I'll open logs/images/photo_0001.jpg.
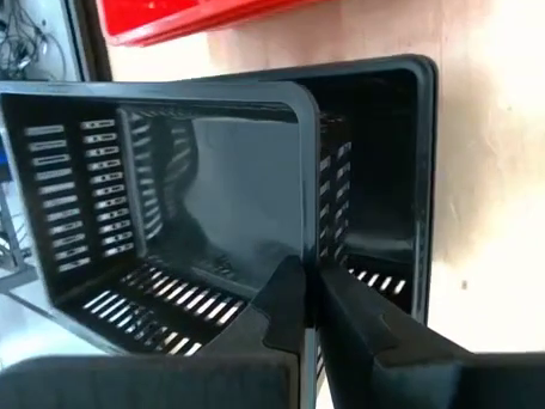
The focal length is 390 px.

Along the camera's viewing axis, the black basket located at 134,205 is 0.22 meters out.
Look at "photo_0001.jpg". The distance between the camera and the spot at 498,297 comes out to 0.17 meters.
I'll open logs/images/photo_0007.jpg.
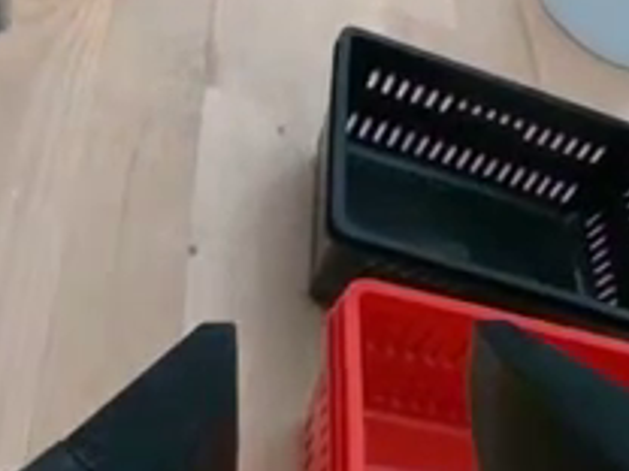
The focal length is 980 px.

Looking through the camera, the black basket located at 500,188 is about 0.45 meters away.
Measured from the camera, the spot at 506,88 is 0.42 meters away.
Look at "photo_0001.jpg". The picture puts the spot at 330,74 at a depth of 0.13 meters.
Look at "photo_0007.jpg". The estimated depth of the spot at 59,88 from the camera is 0.40 meters.
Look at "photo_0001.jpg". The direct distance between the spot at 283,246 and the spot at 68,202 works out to 0.11 meters.
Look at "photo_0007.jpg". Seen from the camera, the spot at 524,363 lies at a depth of 0.09 meters.
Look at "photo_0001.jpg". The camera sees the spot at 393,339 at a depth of 0.06 meters.
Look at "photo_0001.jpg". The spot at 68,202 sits 0.19 meters from the camera.
